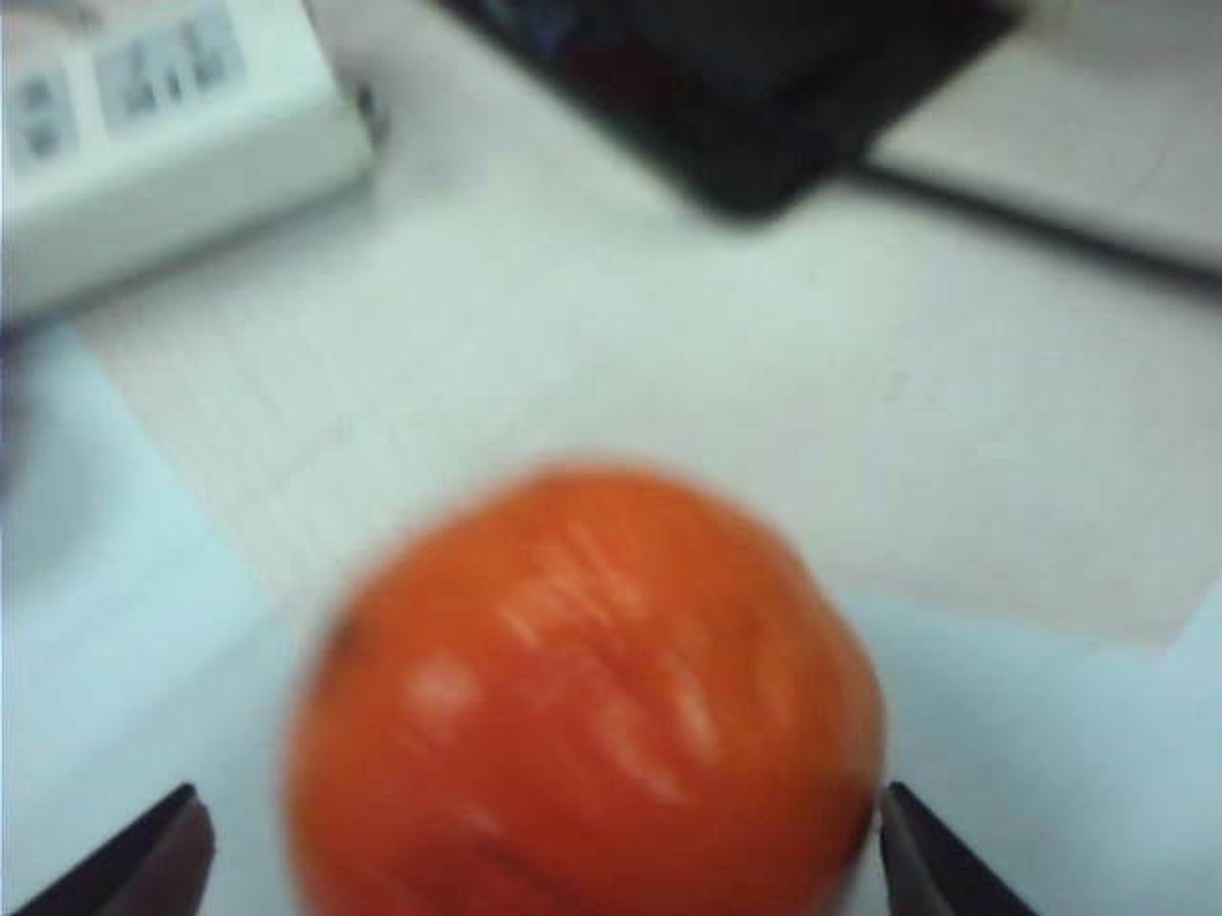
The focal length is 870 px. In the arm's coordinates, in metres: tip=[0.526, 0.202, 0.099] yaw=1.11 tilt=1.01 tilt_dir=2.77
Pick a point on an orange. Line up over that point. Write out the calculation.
Orange: at (596, 705)
Where the gripper would land: (541, 792)
Gap right in the picture ≈ 0.008 m
Gap up in the picture ≈ 0.007 m
Picture right, in the arm's axes = (cos(yaw), sin(yaw)) = (cos(1.11), sin(1.11)) = (0.445, 0.896)
Picture up, in the arm's axes = (-sin(yaw), cos(yaw)) = (-0.896, 0.445)
Move = gap right × picture right + gap up × picture up = 0.008 × (0.445, 0.896) + 0.007 × (-0.896, 0.445) = (-0.003, 0.010) m
Target = tip + move = (0.526, 0.202) + (-0.003, 0.010) = (0.523, 0.212) m
Distance to move = √((-0.003)² + 0.010²) = 0.010 m
Lined up to begin with (within 0.02 m)? 0.010 < 0.02, so yes
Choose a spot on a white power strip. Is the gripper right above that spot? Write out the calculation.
White power strip: at (176, 124)
Where the gripper would land: (541, 792)
Gap right in the picture ≈ -0.099 m
Gap up in the picture ≈ 0.142 m
Picture right, in the arm's axes = (cos(yaw), sin(yaw)) = (cos(1.11), sin(1.11)) = (0.445, 0.896)
Picture up, in the arm's axes = (-sin(yaw), cos(yaw)) = (-0.896, 0.445)
Move = gap right × picture right + gap up × picture up = -0.099 × (0.445, 0.896) + 0.142 × (-0.896, 0.445) = (-0.171, -0.026) m
Target = tip + move = (0.526, 0.202) + (-0.171, -0.026) = (0.355, 0.176) m
Distance to move = √((-0.171)² + (-0.026)²) = 0.173 m
Lined up (within 0.02 m)? 0.173 ≥ 0.02, so no
